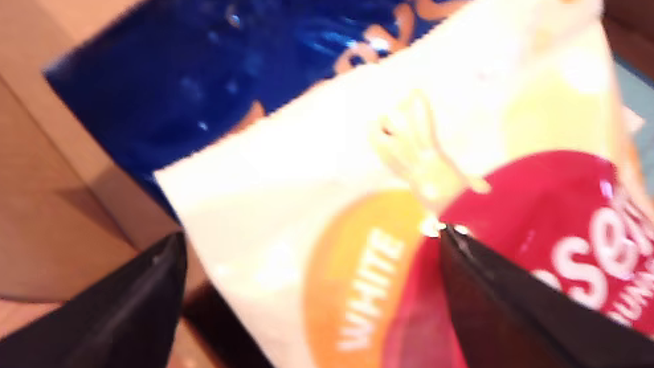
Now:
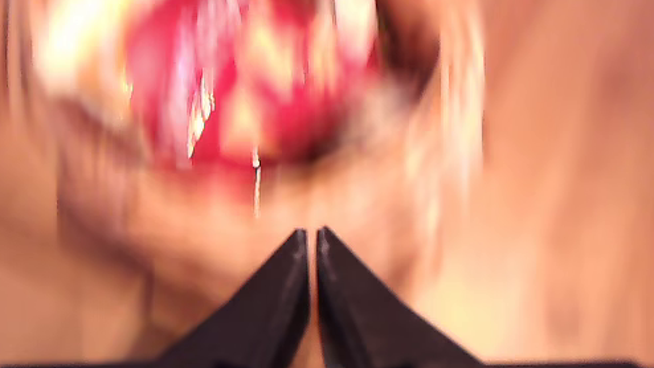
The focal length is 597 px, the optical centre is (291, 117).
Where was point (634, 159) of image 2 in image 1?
out of view
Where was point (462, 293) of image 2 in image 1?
out of view
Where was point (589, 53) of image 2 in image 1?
out of view
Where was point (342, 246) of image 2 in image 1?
on the gripper
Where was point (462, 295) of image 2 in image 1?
out of view
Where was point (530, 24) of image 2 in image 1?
out of view
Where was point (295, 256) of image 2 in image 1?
on the gripper
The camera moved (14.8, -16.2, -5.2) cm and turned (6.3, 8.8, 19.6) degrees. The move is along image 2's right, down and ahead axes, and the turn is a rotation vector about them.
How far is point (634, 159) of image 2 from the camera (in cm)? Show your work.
In image 1: out of view, so can't triangulate
Depth ≈ 32.8 cm
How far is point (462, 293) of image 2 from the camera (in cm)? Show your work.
In image 1: out of view, so can't triangulate
Depth ≈ 30.5 cm
